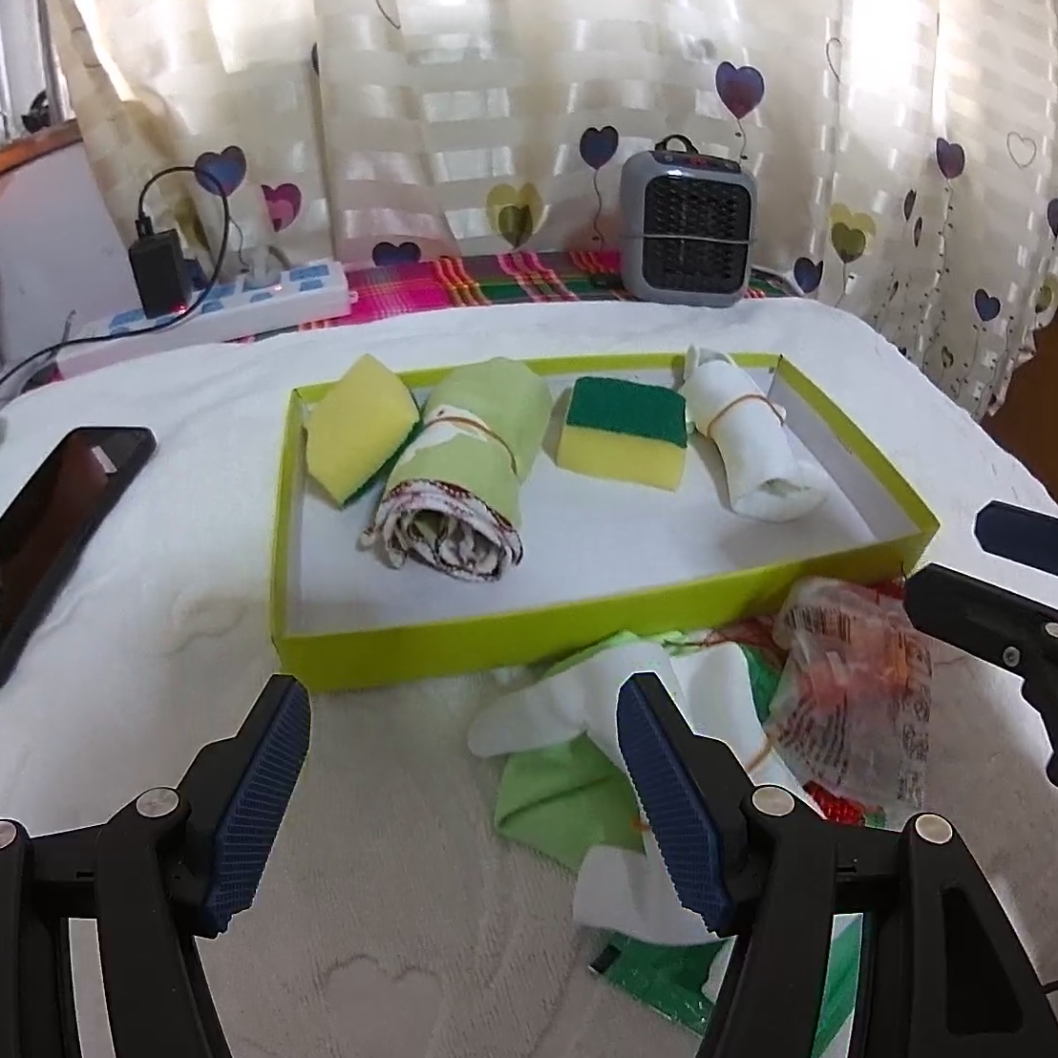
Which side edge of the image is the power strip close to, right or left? left
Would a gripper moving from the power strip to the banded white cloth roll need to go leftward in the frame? no
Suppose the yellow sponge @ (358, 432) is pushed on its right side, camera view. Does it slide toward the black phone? yes
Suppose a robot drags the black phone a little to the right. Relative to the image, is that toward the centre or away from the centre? toward the centre
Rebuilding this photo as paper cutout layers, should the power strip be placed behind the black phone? yes
